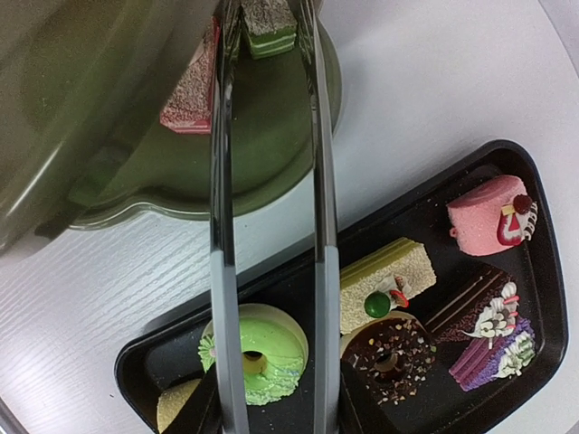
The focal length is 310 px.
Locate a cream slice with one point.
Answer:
[389,276]

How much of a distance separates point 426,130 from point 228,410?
0.662 ft

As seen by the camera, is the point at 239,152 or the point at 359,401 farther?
the point at 239,152

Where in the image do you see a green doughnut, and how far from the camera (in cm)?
[258, 347], 17.0 cm

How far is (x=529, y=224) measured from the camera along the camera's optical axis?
145 millimetres

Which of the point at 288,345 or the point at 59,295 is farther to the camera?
the point at 59,295

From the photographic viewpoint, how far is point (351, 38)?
186 mm

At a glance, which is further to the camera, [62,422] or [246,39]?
[62,422]

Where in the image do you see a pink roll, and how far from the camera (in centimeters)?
[488, 227], 15.8 centimeters

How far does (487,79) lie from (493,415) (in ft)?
0.965

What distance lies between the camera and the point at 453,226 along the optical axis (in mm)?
187

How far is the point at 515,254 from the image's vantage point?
0.674 feet

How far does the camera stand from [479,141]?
196 mm

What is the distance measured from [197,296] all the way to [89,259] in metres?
0.086

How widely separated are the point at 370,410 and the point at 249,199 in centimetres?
13.5

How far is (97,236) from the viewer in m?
0.193

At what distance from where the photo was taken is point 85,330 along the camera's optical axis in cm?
19.8

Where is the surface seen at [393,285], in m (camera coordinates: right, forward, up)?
(0.061, 0.163, -0.038)

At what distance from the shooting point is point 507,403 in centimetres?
20.2

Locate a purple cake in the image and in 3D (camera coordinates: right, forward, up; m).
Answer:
(493, 353), at (0.158, 0.181, -0.102)

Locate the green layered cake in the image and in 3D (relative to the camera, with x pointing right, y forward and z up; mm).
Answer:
[269,27], at (-8, 148, 103)

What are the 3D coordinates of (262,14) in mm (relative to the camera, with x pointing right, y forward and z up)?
(-11, 146, 112)

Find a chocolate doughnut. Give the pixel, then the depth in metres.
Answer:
[389,357], 0.184 metres
